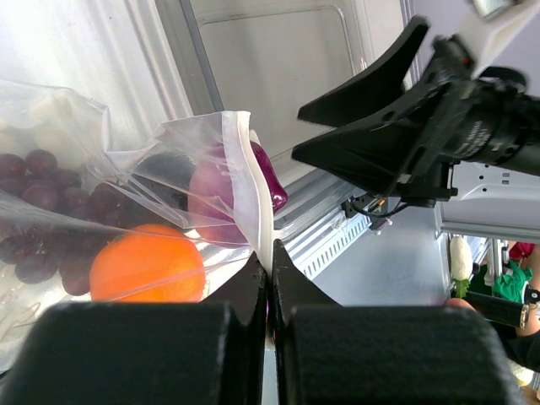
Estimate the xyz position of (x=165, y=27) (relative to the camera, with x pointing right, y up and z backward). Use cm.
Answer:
(-10.8, 17.8, -33.4)

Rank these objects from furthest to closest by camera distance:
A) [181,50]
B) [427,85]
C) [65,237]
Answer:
1. [181,50]
2. [65,237]
3. [427,85]

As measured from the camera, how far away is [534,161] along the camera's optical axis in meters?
0.233

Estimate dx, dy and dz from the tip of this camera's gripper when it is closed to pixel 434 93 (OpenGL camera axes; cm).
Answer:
(10.3, 8.4, -5.1)

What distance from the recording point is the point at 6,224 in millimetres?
242

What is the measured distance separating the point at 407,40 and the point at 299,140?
0.240m

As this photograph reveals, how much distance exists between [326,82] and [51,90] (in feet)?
1.235

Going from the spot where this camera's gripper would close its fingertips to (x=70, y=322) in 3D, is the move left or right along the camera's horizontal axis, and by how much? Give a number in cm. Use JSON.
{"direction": "left", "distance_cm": 1.8}

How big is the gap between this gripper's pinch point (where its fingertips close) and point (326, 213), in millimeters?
386

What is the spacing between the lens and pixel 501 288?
1.248 m

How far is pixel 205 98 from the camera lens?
369 millimetres

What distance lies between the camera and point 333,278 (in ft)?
1.807

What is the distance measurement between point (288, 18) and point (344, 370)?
0.501m

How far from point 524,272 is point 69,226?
61.27 inches

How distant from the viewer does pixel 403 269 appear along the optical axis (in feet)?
2.378

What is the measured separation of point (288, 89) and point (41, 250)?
35.0 centimetres

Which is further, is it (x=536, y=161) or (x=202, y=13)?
(x=202, y=13)

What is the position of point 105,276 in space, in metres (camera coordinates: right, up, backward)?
(-0.122, -0.056, -0.240)

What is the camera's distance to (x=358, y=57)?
1.855 feet

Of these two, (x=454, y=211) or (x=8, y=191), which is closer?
(x=8, y=191)

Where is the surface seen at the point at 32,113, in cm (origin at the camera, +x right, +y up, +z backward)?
(-19.1, 6.9, -26.0)

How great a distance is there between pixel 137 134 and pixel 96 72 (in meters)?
0.063

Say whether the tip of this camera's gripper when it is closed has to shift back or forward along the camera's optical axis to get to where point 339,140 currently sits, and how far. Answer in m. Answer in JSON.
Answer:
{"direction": "forward", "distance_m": 0.082}

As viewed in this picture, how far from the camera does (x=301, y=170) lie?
0.484 m

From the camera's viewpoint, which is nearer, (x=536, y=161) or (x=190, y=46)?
(x=536, y=161)

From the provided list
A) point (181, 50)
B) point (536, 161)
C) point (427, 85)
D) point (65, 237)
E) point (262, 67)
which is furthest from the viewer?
point (262, 67)

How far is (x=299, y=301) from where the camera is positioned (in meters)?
0.079
